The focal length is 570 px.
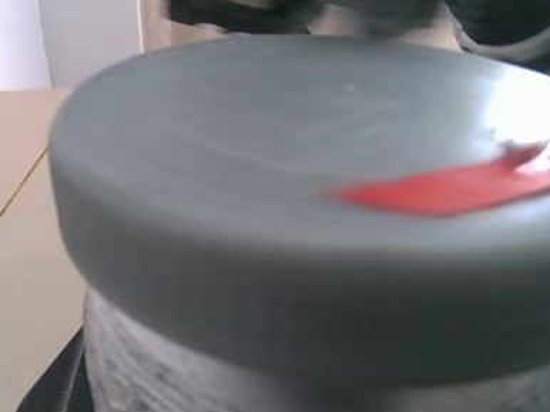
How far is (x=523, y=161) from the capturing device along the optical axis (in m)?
0.062

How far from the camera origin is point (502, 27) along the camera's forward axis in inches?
10.22

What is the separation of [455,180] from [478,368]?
0.72 inches

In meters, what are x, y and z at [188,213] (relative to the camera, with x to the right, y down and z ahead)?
(-0.008, 0.001, 0.050)

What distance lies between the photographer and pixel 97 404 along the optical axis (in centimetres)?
6.0

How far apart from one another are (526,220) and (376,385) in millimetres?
20

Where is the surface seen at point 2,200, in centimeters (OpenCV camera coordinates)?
(-23.0, -0.6, 45.4)

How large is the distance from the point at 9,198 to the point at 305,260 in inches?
18.44

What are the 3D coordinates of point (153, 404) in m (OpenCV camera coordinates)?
(-0.013, 0.021, 0.058)

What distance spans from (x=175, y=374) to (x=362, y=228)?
0.95 inches

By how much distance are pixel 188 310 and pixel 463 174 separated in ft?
0.101

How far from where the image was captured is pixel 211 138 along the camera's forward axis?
6.2 cm

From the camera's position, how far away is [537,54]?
0.262 metres

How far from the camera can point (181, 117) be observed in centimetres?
6.5

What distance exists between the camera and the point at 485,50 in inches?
10.58

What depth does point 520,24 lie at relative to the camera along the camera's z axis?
10.14 inches

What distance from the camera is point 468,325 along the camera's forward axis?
5.0 cm

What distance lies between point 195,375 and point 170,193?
0.019 metres
